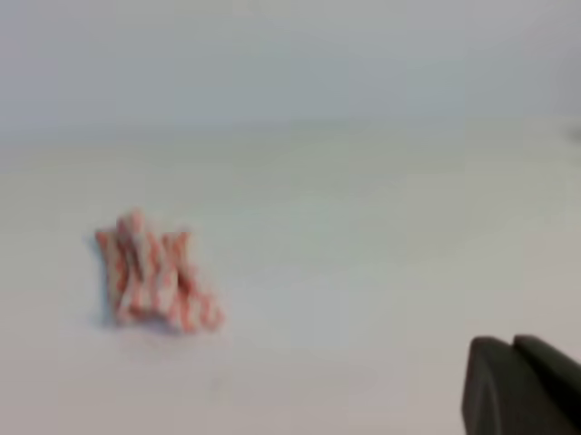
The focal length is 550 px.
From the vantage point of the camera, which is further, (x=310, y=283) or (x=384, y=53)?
(x=384, y=53)

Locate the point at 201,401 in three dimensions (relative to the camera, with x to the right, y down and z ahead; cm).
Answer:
(-4.3, 9.2, 30.3)

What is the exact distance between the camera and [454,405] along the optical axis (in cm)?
30.3

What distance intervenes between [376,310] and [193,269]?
0.411 feet

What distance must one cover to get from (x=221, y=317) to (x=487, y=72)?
46.1 centimetres

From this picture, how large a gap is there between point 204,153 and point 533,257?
0.302 meters

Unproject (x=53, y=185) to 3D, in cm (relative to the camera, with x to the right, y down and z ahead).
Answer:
(-19.6, -4.2, 47.8)

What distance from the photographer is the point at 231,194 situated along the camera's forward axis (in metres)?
0.472

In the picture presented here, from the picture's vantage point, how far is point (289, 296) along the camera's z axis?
370 mm

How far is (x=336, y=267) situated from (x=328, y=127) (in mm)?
242

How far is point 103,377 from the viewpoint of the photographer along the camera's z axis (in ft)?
1.034

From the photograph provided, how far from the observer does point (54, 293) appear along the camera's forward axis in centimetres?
36.9

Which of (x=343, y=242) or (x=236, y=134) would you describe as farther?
(x=236, y=134)

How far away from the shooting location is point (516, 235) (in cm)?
43.0

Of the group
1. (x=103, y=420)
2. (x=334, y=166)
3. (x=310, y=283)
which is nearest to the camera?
(x=103, y=420)

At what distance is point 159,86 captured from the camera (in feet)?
1.945

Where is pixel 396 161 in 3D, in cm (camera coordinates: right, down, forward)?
(11.0, -6.9, 52.6)

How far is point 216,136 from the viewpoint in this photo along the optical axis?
56.6 cm

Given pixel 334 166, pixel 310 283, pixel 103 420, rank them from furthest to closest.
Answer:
pixel 334 166 → pixel 310 283 → pixel 103 420

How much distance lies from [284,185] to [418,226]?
0.122 meters

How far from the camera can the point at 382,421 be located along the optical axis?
29.5cm

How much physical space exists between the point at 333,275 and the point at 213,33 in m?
0.319

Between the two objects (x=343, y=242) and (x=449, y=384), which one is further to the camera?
(x=343, y=242)
